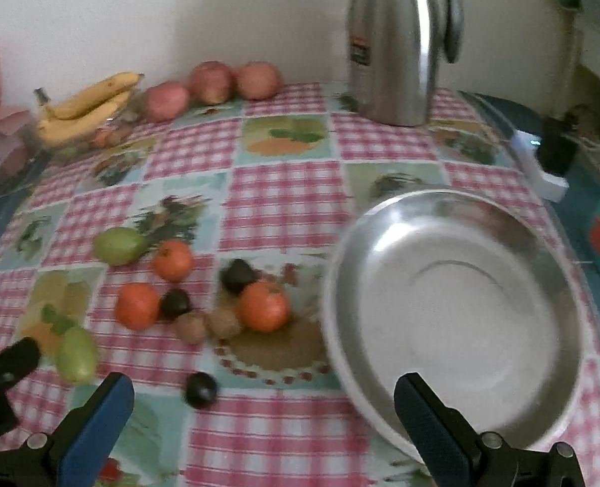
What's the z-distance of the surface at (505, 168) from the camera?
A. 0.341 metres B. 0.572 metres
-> A. 0.341 metres
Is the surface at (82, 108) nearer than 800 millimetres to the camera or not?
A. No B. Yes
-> B. Yes
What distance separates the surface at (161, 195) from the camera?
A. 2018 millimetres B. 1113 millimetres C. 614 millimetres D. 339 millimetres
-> D. 339 millimetres
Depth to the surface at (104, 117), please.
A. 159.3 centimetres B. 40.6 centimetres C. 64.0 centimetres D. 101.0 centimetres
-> B. 40.6 centimetres
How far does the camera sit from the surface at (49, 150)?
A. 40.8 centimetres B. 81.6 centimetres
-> A. 40.8 centimetres
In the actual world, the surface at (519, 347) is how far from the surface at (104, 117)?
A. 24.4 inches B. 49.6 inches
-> A. 24.4 inches
